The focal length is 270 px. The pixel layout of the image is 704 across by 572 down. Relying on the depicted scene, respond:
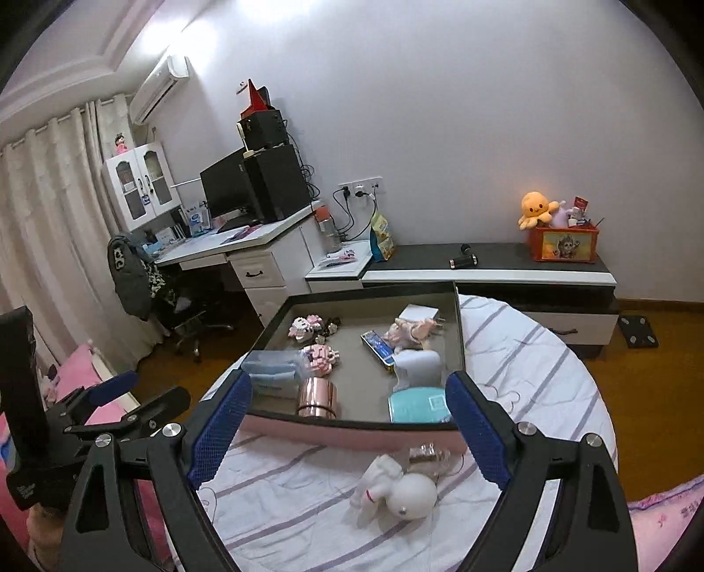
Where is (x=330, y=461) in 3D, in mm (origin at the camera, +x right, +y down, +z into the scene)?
(-17, 168, 250)

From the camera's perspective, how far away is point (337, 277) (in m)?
1.259

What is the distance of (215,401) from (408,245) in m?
1.423

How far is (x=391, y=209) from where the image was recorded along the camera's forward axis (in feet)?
4.447

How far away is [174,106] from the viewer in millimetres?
1434

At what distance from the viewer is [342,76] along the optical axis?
3.303 ft

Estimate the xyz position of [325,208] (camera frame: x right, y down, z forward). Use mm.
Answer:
(-114, -499, 1393)

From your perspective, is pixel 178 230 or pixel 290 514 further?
pixel 178 230

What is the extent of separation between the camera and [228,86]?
4.016ft

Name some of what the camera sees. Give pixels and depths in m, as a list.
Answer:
- plain pale wall [440, 110]: 0.954 m
- shiny rose-gold metal cylinder [318, 398]: 0.275 m

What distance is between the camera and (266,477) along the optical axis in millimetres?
244

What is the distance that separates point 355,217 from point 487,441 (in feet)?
4.825

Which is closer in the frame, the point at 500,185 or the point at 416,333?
the point at 416,333

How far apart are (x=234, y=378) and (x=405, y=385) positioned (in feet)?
0.706

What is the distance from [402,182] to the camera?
1.245 meters

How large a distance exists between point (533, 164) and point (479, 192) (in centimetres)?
31.9

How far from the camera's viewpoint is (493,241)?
3.953ft

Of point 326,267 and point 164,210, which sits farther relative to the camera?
point 164,210
